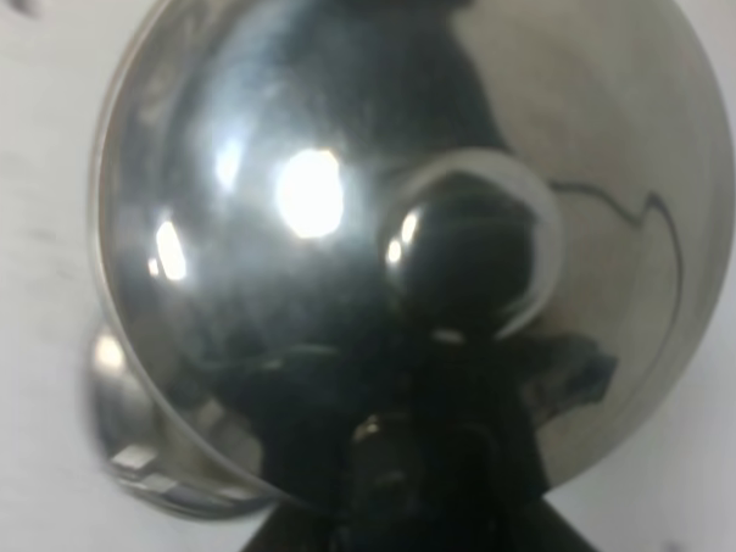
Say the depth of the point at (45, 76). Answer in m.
0.256
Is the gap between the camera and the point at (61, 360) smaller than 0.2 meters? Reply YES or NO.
NO
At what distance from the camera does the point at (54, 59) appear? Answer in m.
0.256
